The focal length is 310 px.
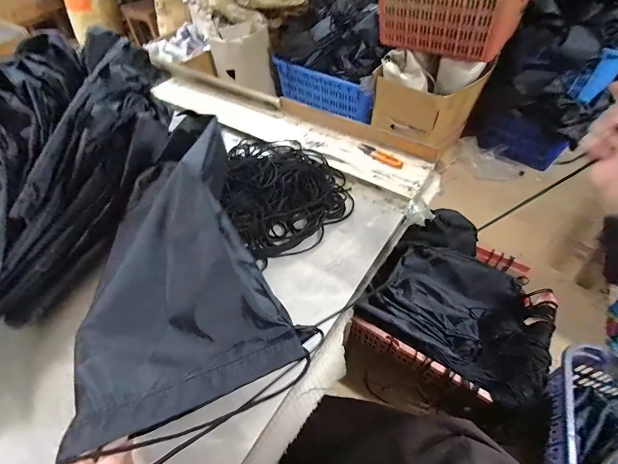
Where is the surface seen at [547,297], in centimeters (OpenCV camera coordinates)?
(68.4, 18.8, 90.0)

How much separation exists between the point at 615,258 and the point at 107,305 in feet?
1.79

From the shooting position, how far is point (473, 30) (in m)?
1.15

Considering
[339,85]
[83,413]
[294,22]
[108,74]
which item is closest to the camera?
[83,413]

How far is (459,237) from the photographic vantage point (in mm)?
930

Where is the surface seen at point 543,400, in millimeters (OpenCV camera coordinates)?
(627, 450, 838)

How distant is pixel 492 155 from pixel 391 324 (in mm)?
1173

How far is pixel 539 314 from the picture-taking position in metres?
0.88

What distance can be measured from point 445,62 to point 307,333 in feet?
4.71

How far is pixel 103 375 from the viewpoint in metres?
0.33

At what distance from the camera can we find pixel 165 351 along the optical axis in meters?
0.34

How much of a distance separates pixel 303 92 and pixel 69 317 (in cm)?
153.9

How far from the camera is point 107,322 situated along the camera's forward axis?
0.36 meters

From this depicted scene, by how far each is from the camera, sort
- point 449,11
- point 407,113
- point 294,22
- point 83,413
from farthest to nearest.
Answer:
point 294,22 > point 407,113 > point 449,11 > point 83,413

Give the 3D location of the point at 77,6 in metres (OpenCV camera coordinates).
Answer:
(-1.525, -1.485, 2.069)

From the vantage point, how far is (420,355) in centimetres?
79.8

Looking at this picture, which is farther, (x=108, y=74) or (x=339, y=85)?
(x=339, y=85)

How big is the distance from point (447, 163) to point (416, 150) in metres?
1.13

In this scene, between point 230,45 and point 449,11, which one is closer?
point 449,11

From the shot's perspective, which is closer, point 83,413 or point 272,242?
point 83,413

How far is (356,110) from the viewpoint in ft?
5.12

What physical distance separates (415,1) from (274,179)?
1135 mm

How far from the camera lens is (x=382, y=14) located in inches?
52.30
